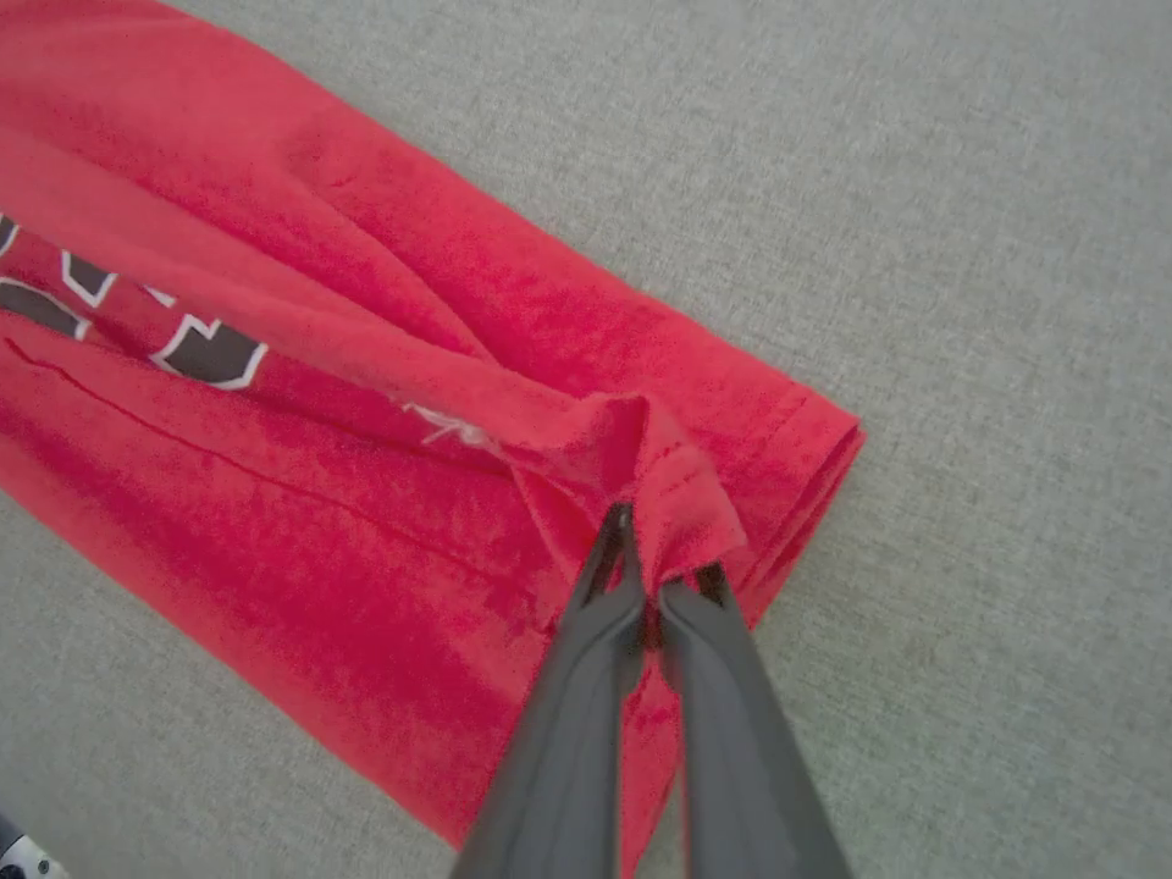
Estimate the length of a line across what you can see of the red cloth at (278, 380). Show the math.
Actual span ≈ 13.9 cm
Endpoints: (143, 599), (420, 152)
Apparent span = √((420 − 143)² + (599 − 152)²) = 526 px
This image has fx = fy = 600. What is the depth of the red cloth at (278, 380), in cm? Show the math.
Depth = focal length × actual span / apparent span = 600 × 13.9 / 526 = 15.9 cm
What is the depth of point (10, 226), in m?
0.171
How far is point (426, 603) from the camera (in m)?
0.143
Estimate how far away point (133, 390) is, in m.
0.158
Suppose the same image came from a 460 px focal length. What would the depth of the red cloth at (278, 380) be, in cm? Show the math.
Depth = focal length × actual span / apparent span = 460 × 13.9 / 526 = 12.2 cm
